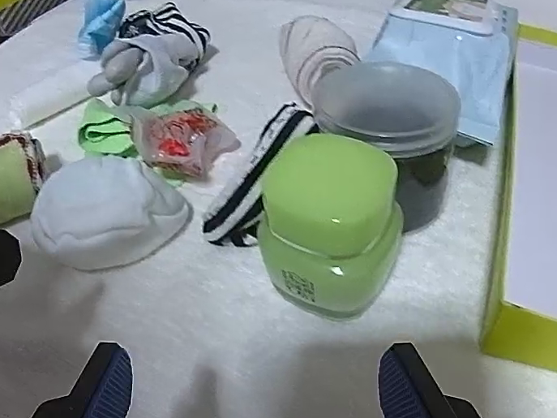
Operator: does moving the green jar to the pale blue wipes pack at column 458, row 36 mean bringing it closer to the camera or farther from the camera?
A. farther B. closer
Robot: A
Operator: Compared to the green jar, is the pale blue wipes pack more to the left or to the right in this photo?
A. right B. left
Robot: A
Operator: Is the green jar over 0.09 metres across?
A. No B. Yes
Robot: A
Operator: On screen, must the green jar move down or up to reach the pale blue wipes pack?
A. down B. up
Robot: B
